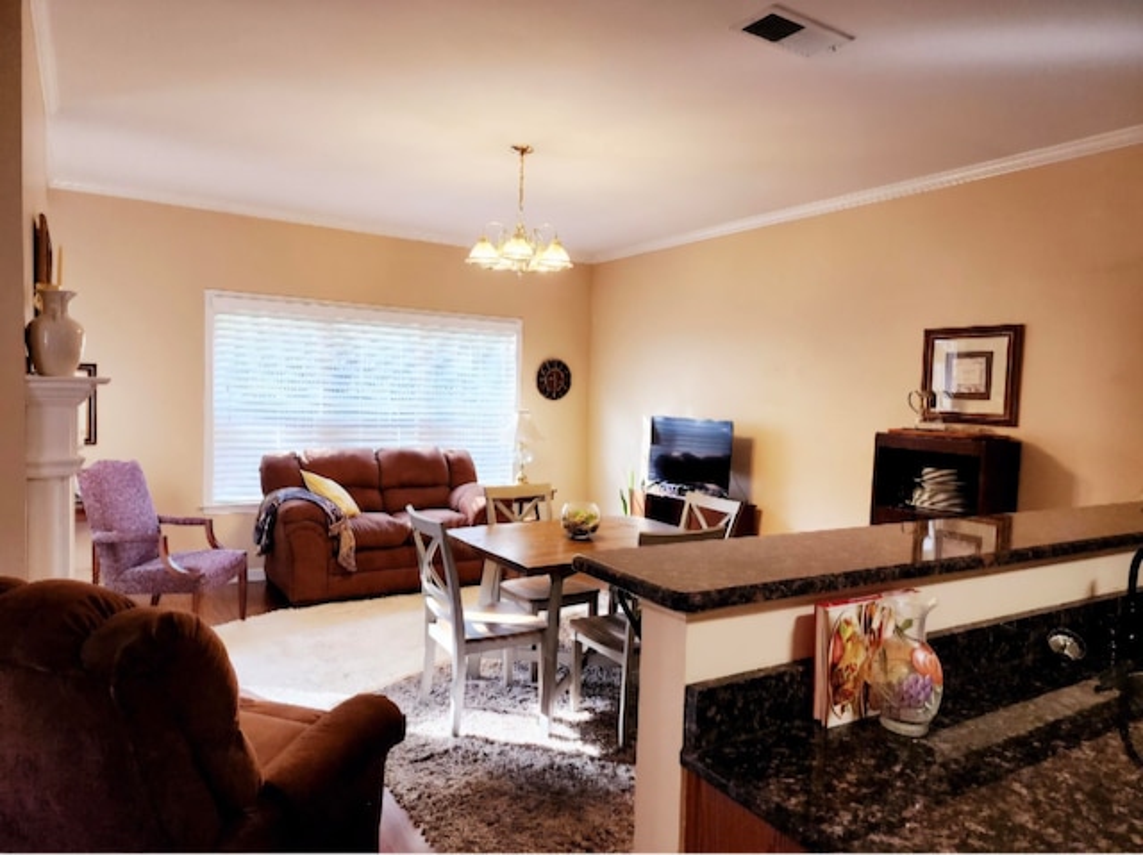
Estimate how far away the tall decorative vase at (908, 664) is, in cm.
108.8
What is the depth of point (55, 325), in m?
2.383
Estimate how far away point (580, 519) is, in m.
3.518
